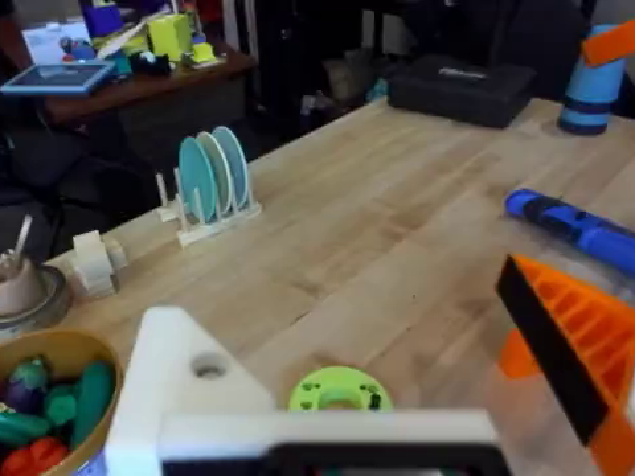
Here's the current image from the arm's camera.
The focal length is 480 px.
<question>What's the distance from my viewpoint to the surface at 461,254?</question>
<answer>roughly 60.6 cm</answer>
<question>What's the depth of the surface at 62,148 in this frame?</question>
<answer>roughly 179.5 cm</answer>
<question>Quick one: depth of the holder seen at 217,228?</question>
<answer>roughly 64.8 cm</answer>
